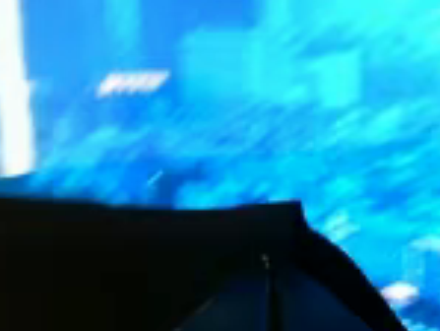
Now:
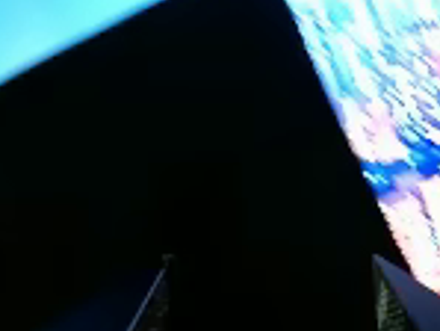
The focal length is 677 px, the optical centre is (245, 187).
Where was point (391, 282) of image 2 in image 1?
on the gripper
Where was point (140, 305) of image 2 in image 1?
on the gripper
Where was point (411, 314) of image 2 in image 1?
on the gripper
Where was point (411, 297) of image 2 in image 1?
on the gripper
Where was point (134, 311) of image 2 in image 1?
on the gripper
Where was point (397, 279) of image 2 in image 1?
on the gripper
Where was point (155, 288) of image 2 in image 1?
on the gripper
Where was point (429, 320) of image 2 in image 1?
on the gripper
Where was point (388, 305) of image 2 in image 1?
on the gripper
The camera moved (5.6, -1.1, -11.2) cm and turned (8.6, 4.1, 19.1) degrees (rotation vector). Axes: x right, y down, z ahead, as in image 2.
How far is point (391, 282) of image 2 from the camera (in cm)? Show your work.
Match in image 1: it moves with the camera, so can't triangulate
Estimated depth ~ 15.1 cm
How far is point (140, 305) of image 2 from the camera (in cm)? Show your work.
Match in image 1: it moves with the camera, so can't triangulate
Estimated depth ~ 13.8 cm
